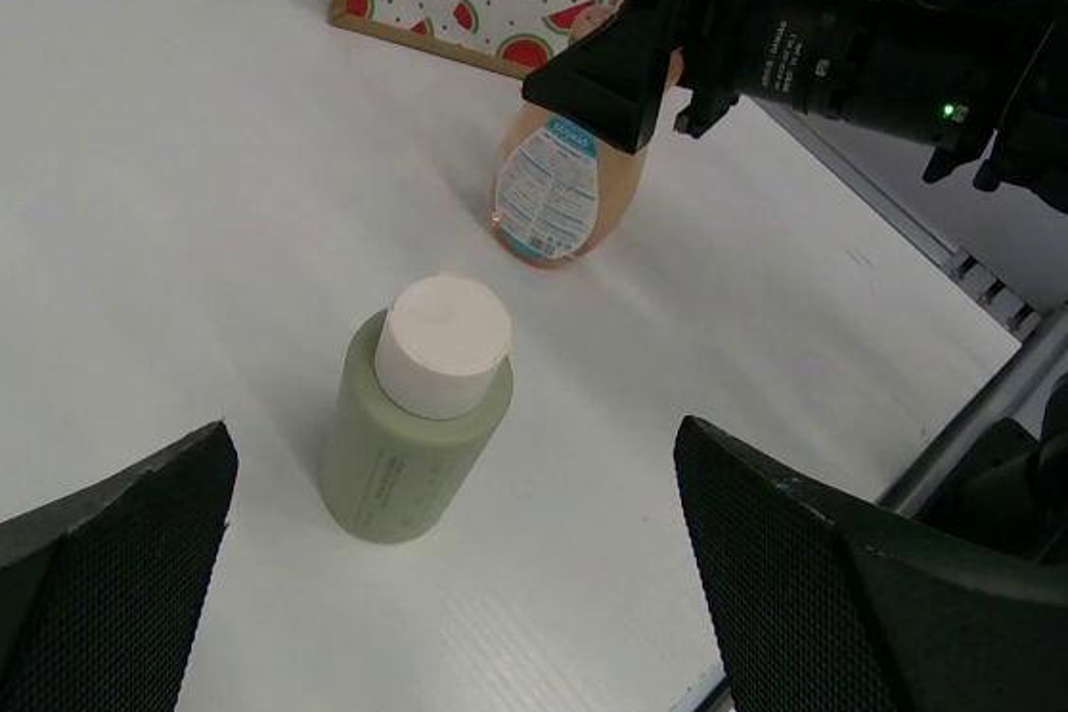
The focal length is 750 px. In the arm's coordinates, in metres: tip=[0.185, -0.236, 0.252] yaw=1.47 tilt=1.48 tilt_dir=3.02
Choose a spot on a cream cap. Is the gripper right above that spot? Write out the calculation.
Cream cap: at (445, 341)
Going straight down, the gripper lands at: (340, 665)
Error right in the picture ≈ 0.014 m
Error up in the picture ≈ 0.074 m
Picture right, in the arm's axes = (cos(yaw), sin(yaw)) = (cos(1.47), sin(1.47)) = (0.101, 0.995)
Picture up, in the arm's axes = (-sin(yaw), cos(yaw)) = (-0.995, 0.101)
Move = error right × picture right + error up × picture up = 0.014 × (0.101, 0.995) + 0.074 × (-0.995, 0.101) = (-0.072, 0.021) m
New position = tip + move = (0.185, -0.236) + (-0.072, 0.021) = (0.113, -0.215) m
Distance to move = √((-0.072)² + 0.021²) = 0.075 m
Lined up (within 0.02 m)? 0.075 ≥ 0.02, so no
